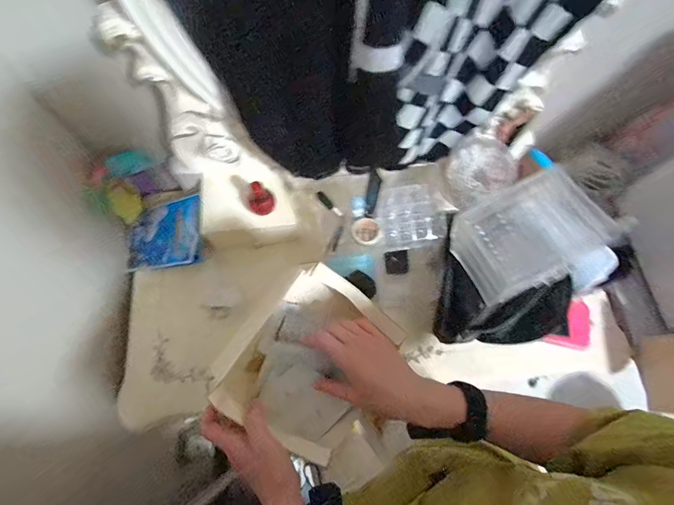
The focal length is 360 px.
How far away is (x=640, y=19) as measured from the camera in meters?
0.78

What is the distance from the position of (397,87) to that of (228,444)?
43.4 centimetres

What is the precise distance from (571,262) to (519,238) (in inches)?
5.73

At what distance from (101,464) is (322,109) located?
0.64 m

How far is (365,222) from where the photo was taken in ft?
2.04

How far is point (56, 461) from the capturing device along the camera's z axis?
20.15 inches

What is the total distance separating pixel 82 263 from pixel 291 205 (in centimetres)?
40.6

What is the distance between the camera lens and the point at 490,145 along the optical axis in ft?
2.08

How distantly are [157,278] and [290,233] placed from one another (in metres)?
0.27

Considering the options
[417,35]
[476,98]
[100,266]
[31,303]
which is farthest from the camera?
[100,266]

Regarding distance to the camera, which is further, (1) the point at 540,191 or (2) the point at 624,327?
(2) the point at 624,327

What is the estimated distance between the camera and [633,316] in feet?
2.28

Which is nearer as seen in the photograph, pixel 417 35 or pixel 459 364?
pixel 417 35

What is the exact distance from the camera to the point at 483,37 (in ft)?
1.41

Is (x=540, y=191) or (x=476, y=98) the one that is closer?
(x=476, y=98)

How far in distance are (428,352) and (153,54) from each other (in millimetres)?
635

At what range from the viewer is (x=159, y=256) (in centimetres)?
71.3

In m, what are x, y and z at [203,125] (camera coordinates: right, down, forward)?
(-0.216, -0.206, 0.583)

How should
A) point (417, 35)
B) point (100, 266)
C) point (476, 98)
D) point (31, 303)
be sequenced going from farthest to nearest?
point (100, 266)
point (31, 303)
point (476, 98)
point (417, 35)

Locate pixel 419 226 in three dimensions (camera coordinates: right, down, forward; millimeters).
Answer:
(146, -47, 632)

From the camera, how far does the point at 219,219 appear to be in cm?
68.2

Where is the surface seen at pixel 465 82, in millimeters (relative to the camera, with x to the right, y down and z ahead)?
(176, -233, 489)

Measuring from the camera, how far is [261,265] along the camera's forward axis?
711 mm
